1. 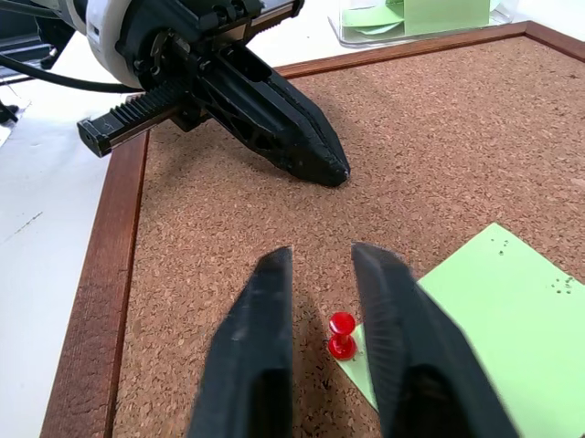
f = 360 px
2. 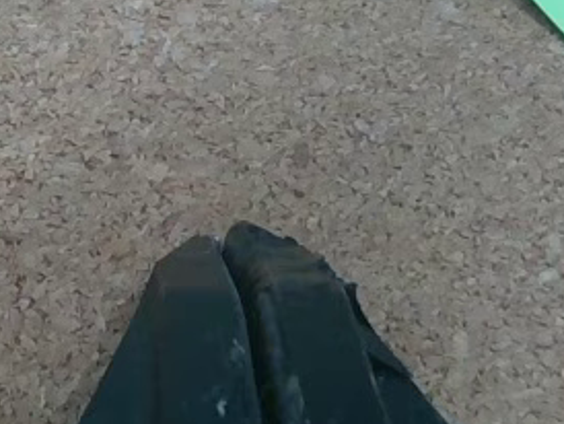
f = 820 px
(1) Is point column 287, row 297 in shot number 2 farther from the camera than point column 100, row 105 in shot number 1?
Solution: no
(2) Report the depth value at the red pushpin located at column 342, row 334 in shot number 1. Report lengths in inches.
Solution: 3.7
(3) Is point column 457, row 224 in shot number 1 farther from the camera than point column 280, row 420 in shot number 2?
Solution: yes
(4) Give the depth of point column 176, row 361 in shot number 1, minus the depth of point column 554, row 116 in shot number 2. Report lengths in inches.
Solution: -1.2
